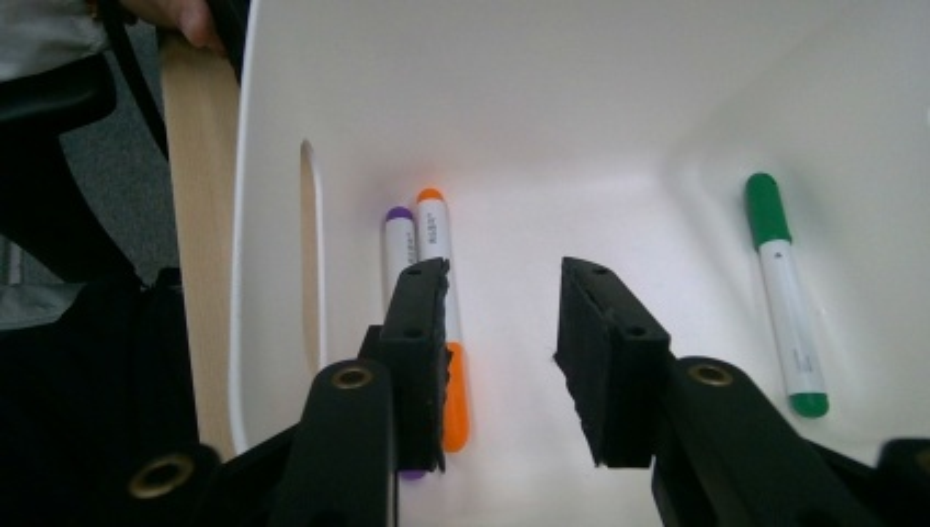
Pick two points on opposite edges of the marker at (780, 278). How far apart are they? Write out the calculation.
True size ≈ 13.0 cm
Endpoints: (757, 174), (812, 416)
Apparent size = sqrt((812 - 757)^2 + (416 - 174)^2) = 248 px
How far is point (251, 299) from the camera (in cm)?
9.9
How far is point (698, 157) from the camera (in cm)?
27.4
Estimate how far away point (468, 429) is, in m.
0.217
